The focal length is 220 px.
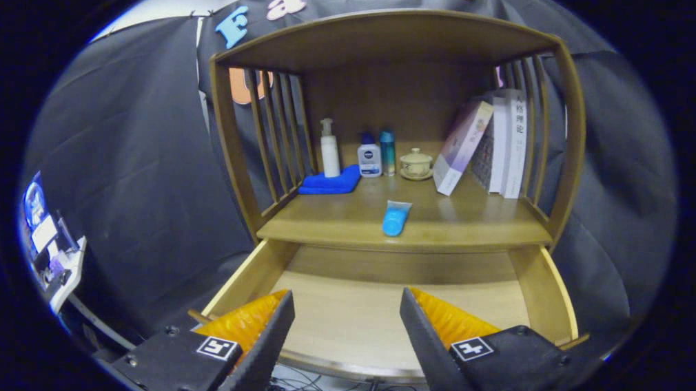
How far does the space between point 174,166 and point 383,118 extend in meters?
0.949

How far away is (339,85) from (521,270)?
2.187 feet

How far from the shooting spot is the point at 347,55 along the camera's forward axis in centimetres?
40.4

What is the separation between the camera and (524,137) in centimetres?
32.2

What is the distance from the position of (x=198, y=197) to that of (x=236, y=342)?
3.706 feet

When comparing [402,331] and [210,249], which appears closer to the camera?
[402,331]

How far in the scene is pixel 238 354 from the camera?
0.056 meters

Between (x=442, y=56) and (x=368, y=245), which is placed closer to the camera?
(x=368, y=245)

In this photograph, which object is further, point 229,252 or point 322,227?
point 229,252

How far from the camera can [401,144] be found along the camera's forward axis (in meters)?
0.582

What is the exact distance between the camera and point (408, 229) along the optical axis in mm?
341

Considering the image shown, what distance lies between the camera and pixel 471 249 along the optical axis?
280 millimetres

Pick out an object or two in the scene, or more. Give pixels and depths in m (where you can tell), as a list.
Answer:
- countertop [470, 226]: 0.320 m
- blue tube [395, 218]: 0.332 m
- wooden drawer [546, 285]
- folded blue cloth [332, 182]: 0.530 m
- small white bottle [369, 157]: 0.576 m
- lidded cup [416, 162]: 0.515 m

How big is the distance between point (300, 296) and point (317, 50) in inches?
21.59

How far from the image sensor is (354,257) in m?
0.455

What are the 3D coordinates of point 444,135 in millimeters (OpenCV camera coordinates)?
(257, -189, 538)

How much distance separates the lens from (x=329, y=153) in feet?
1.951

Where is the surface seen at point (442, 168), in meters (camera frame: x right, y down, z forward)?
(0.217, -0.074, 0.478)
